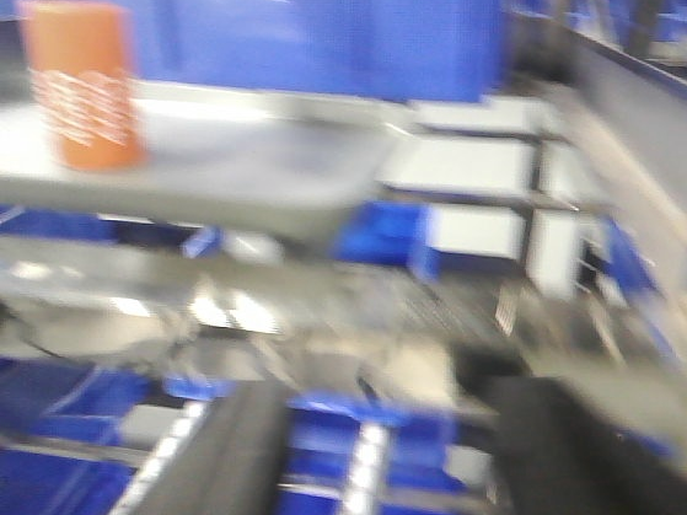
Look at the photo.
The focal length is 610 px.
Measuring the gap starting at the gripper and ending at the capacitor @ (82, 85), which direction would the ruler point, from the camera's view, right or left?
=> left
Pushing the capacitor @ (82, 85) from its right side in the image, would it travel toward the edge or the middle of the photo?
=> the edge
